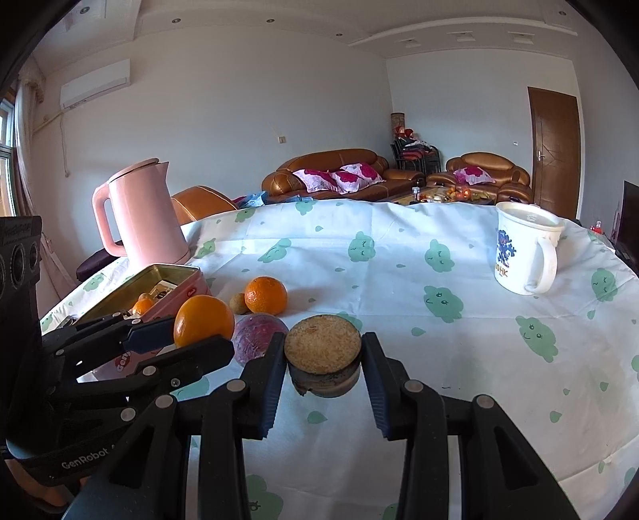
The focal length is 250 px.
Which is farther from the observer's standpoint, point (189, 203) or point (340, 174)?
point (340, 174)

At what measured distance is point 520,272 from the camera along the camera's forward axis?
0.22 metres

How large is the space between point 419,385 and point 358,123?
411.4 centimetres

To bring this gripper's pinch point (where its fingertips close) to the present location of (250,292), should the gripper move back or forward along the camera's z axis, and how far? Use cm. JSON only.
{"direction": "forward", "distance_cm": 12.8}

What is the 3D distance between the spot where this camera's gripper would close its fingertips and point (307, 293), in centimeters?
17.2

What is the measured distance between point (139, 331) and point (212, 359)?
0.183 ft

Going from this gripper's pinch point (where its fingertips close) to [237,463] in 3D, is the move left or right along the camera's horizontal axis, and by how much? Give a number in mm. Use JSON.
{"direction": "left", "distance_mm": 23}

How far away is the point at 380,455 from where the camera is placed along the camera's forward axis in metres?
0.12

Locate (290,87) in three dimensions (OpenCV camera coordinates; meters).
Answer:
(-0.415, -2.427, 2.465)

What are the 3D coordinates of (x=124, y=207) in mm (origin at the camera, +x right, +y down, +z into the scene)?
(-372, -128, 333)

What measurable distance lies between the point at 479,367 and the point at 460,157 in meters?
3.98

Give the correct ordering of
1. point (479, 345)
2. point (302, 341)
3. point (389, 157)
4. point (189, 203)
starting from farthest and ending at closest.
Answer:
point (389, 157) → point (189, 203) → point (479, 345) → point (302, 341)

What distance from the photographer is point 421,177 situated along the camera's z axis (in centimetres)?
318.4

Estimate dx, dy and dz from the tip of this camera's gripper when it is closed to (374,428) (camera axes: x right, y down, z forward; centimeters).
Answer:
(3.4, 6.7, 1.2)

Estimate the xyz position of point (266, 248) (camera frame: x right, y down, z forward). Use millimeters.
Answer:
(-101, -48, 429)

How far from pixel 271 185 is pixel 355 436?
267.6 cm

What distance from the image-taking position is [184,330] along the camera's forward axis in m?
0.12

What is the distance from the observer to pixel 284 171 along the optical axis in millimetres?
2590

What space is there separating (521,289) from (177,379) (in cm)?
33.8

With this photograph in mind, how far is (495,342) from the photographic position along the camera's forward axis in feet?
0.60

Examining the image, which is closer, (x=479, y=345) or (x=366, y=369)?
(x=366, y=369)

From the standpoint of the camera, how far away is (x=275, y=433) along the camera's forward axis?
0.15 meters

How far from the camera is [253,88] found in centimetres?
218.0

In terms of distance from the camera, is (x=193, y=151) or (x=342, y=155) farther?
(x=342, y=155)

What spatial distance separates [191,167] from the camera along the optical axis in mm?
2103

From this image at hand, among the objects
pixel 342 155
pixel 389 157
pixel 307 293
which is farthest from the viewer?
pixel 389 157

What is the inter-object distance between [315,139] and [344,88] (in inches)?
44.11
